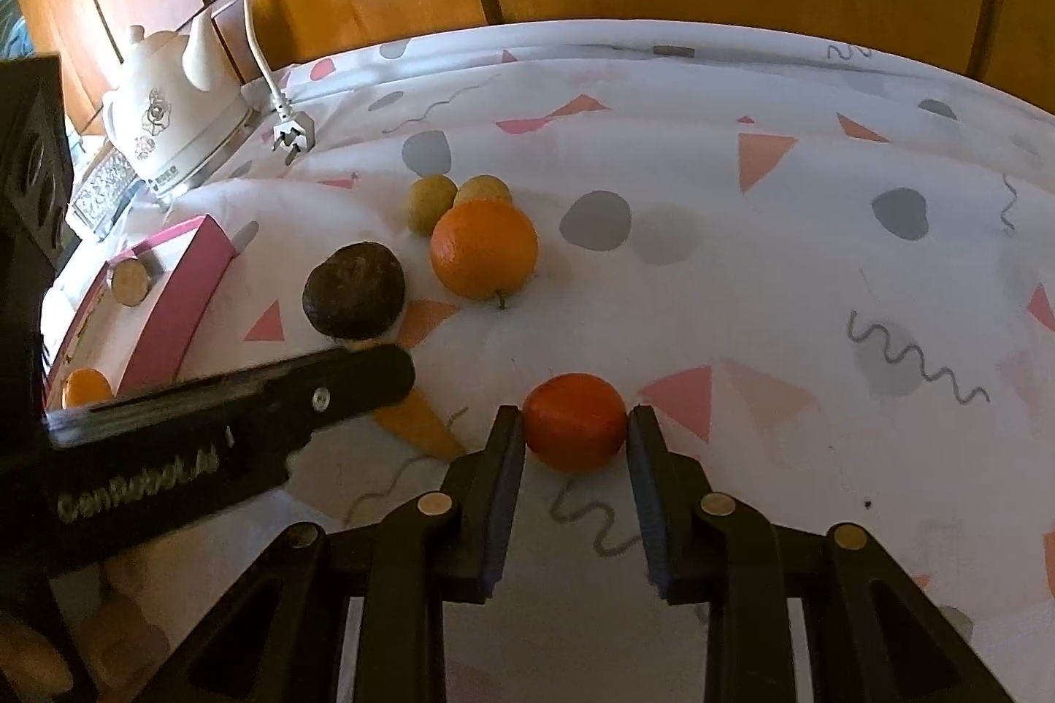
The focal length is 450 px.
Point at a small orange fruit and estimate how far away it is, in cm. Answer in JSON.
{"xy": [484, 245], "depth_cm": 15.1}
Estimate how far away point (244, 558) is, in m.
0.11
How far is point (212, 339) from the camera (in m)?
0.18
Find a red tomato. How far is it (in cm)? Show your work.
Position in the image: (574, 416)
Endpoints: (570, 374), (580, 472)
Apparent size = sqrt((580 - 570)**2 + (472 - 374)**2) = 99 px
Actual size ~ 2.7 cm
Depth = focal length * actual size / apparent size = 450 * 2.7 / 99 = 12.3 cm
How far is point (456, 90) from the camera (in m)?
0.28
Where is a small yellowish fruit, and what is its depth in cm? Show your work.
Position in the image: (431, 196)
Endpoints: (408, 226), (446, 177)
Apparent size = sqrt((446 - 408)**2 + (226 - 177)**2) = 62 px
Actual size ~ 2.8 cm
Depth = focal length * actual size / apparent size = 450 * 2.8 / 62 = 20.3 cm
